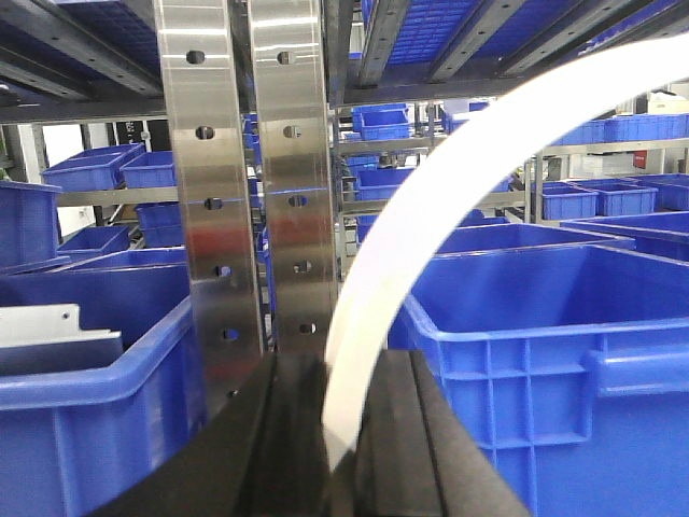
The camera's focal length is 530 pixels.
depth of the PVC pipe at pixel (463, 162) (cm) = 9.4
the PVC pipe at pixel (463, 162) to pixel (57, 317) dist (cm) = 28.5
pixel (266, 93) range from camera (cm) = 34.9
